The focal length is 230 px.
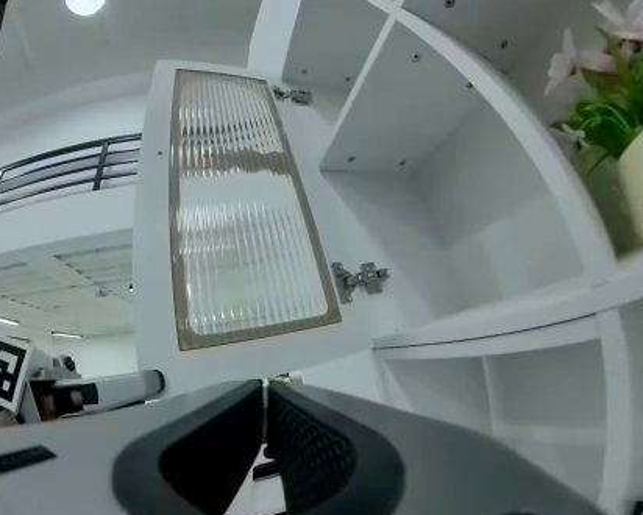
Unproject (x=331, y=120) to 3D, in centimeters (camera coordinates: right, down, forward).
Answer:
(3.2, -30.6, 50.1)

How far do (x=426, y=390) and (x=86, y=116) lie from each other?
13.814 feet

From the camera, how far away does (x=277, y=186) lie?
380 mm

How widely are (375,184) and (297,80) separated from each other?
35.5 cm

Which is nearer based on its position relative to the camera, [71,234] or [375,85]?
[375,85]

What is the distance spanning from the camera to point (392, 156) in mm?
451

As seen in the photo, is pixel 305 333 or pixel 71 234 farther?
pixel 71 234

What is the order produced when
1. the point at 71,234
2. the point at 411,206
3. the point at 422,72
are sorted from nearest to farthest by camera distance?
1. the point at 422,72
2. the point at 411,206
3. the point at 71,234

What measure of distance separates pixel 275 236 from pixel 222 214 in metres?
0.087

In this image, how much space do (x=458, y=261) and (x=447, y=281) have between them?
0.170 ft

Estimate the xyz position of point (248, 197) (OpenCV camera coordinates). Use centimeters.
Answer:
(-11.2, -9.6, 35.4)

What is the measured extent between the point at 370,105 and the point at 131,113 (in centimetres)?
354.7

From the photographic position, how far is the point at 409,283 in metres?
0.400

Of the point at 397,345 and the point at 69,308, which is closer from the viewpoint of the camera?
the point at 397,345

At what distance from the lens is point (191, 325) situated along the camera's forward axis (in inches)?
10.08

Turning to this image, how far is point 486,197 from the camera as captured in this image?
1.260 feet

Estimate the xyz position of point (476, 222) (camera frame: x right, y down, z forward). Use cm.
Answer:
(28.4, -6.4, 40.9)

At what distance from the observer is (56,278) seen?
69.71 inches

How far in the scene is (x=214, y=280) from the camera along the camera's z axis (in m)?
0.288

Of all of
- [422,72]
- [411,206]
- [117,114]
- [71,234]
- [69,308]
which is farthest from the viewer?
[69,308]

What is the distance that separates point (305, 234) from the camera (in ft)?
1.191

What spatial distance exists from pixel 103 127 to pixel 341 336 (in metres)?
3.657

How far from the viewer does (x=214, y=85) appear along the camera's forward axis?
0.434m
